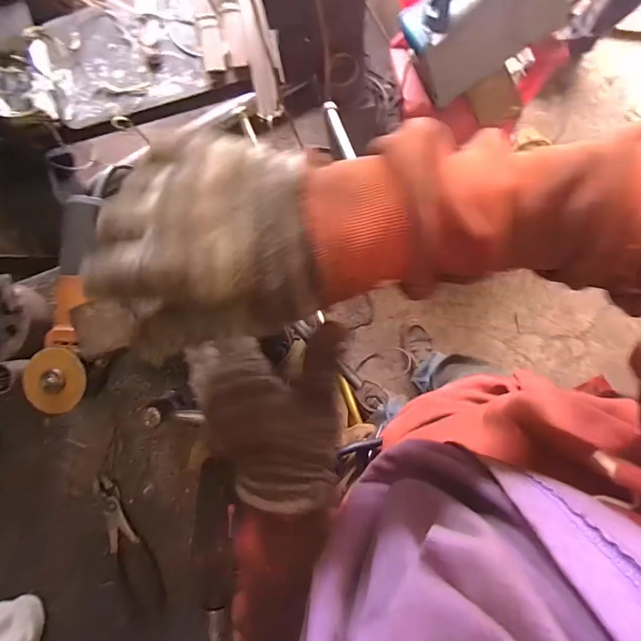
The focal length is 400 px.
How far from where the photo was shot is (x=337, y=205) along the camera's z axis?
0.214 m

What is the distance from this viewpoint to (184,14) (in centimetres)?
103.9

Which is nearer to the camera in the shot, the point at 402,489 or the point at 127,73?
the point at 402,489

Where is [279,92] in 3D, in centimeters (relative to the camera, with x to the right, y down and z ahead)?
(-10.6, -58.6, 102.5)

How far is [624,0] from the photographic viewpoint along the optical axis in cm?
102.5

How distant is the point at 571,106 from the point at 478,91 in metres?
0.420

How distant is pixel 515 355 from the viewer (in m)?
1.309

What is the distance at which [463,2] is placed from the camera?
932 mm

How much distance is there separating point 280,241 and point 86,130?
1.163 metres

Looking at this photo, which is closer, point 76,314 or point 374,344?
point 76,314

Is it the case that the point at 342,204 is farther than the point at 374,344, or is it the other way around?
the point at 374,344

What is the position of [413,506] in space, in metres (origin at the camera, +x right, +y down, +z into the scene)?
(0.061, 0.122, 0.261)

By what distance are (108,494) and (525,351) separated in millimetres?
1242

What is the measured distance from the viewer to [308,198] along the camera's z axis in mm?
211

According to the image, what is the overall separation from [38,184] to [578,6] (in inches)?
68.08

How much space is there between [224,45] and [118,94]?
0.997 feet

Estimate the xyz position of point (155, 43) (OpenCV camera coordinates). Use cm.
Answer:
(-42.8, -71.7, 103.2)

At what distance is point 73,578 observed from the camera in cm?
53.5

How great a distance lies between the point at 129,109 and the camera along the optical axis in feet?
3.413

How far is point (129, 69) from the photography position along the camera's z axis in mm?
1064

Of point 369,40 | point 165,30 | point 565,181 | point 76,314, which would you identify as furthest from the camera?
point 369,40

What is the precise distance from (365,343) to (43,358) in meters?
1.024

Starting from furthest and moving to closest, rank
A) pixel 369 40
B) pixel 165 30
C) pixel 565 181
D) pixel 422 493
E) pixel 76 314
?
1. pixel 369 40
2. pixel 165 30
3. pixel 76 314
4. pixel 422 493
5. pixel 565 181
